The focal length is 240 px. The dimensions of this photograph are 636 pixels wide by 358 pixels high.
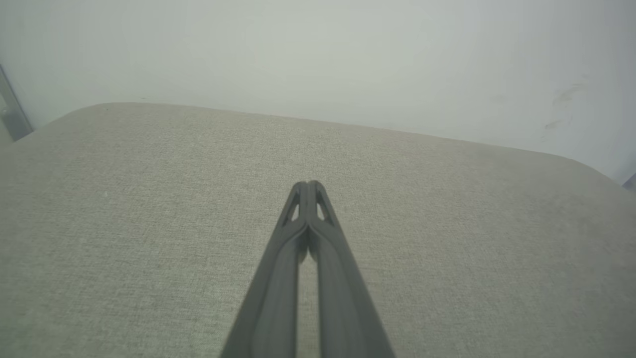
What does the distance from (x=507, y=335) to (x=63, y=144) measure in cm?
52.6

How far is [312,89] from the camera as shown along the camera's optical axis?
60.4 centimetres

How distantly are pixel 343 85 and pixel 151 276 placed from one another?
0.542m

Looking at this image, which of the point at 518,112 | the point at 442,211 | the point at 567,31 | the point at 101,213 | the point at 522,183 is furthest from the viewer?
the point at 518,112

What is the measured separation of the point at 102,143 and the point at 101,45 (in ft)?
1.264

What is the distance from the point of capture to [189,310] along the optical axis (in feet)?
0.548

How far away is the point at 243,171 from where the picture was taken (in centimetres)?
29.5

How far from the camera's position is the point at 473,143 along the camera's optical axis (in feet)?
1.564

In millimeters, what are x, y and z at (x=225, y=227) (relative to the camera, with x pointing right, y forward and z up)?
(-83, 225, -55)

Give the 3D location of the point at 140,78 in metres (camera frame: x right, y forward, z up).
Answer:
(-0.420, 0.576, 0.215)

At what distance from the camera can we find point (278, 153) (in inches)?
13.37

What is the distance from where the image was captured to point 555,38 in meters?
0.550

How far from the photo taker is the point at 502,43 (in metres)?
0.557

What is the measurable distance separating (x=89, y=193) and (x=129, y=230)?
7.6 centimetres

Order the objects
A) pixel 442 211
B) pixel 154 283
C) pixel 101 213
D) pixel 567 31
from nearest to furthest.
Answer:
pixel 154 283, pixel 101 213, pixel 442 211, pixel 567 31

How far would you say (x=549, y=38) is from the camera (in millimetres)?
551

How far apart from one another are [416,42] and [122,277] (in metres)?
0.645

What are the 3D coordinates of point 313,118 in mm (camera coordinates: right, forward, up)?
(-6, 646, 131)

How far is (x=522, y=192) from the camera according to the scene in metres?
0.350

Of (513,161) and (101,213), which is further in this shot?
(513,161)

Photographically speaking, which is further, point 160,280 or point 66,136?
point 66,136

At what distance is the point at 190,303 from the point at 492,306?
0.247 metres
